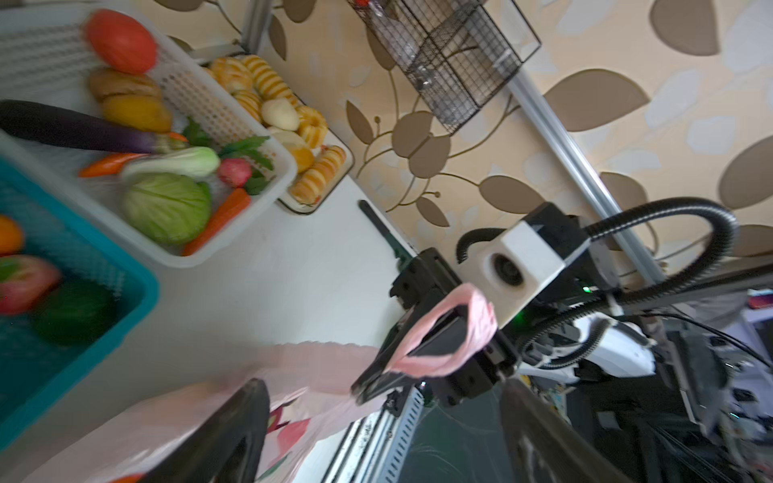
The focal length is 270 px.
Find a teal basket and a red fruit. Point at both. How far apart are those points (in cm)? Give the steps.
Teal basket: pixel (84, 247), depth ≈ 30.0 cm
Red fruit: pixel (122, 41), depth ≈ 38.5 cm
Offset across the image ≈ 27.8 cm
Depth offset = 38.5 - 30.0 = 8.5 cm
Straight-line distance = √(offset across the image² + depth offset²) = √(27.8² + 8.5²) = 29.1 cm
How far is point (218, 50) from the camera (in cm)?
62.8
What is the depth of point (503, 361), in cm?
18.3
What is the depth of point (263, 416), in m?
0.09
